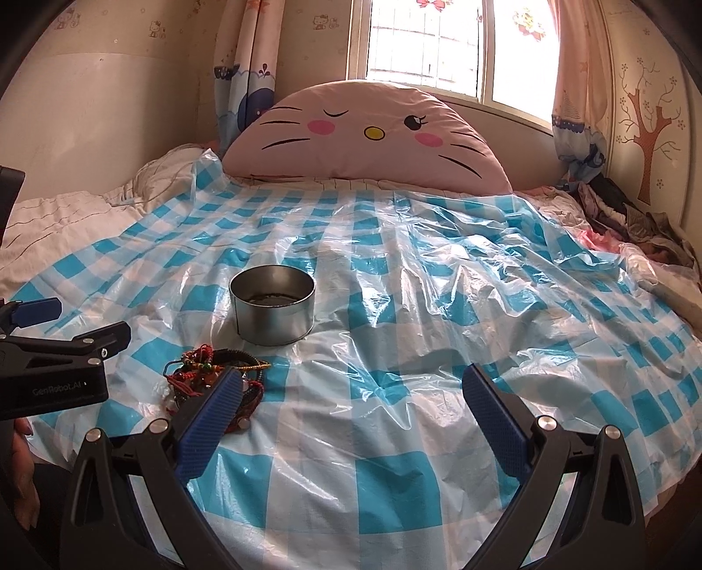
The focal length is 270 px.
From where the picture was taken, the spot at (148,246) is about 43 cm away.
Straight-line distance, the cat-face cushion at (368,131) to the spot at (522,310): 82 cm.
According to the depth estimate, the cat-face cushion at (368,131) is 84 cm from the camera.
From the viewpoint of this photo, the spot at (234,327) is 29 cm away.
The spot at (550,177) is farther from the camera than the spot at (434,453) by 88 cm.
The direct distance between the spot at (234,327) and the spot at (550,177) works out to 153 cm.
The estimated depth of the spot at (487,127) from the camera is 97 cm.
